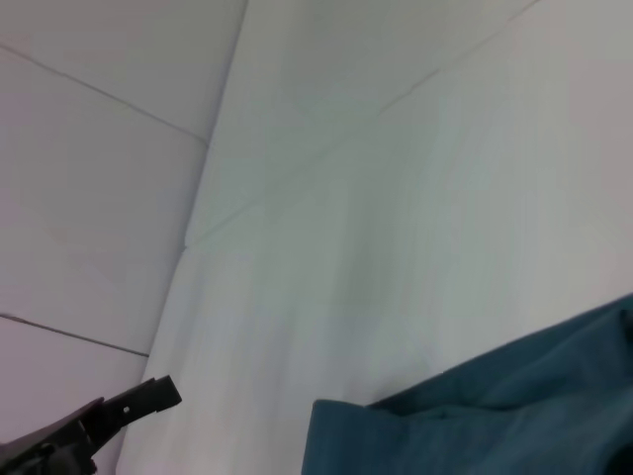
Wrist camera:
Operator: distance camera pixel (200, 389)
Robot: From the viewpoint of this photo, pixel (200, 389) is 26.9 in away.
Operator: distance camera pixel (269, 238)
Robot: From the viewpoint of this photo, pixel (269, 238) is 26.2 in away.
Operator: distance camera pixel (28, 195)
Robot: From the viewpoint of this photo, pixel (28, 195) is 34.1 in away.
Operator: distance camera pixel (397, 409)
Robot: From the viewpoint of this photo, pixel (397, 409) is 14.7 in away.
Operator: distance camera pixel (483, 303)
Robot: From the viewpoint of this photo, pixel (483, 303) is 13.8 in away.
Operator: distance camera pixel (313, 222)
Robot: From the viewpoint of this photo, pixel (313, 222) is 22.9 in away.
